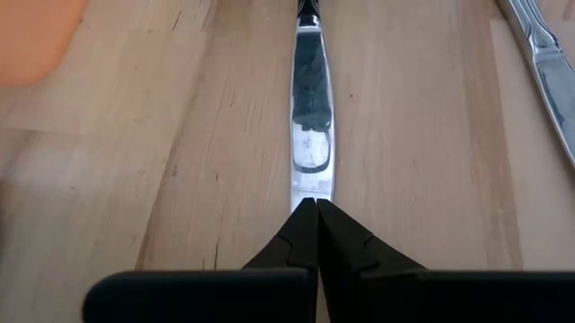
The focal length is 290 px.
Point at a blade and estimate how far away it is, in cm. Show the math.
Pixel: (311, 117)
Endpoints: (290, 105), (333, 105)
Span in pixels = 333 - 290 = 43 px
Actual span ≈ 1.8 cm
Distance from the camera = focal length · actual span / span in pixels = 290 · 1.8 / 43 = 12.1 cm
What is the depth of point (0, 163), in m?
0.13
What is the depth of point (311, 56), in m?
0.13
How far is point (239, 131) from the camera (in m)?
0.13
